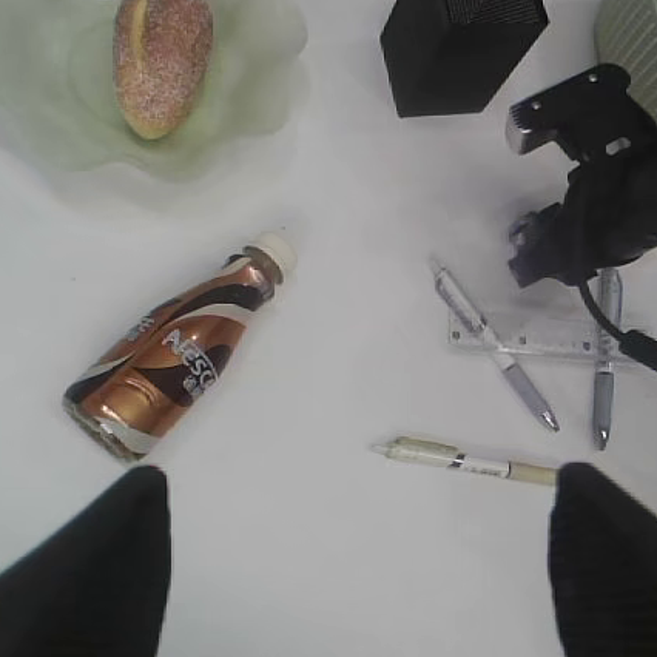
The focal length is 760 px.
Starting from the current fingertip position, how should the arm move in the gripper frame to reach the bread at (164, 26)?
Left: 120 millimeters, then up: 72 millimeters, then forward: 410 millimeters.
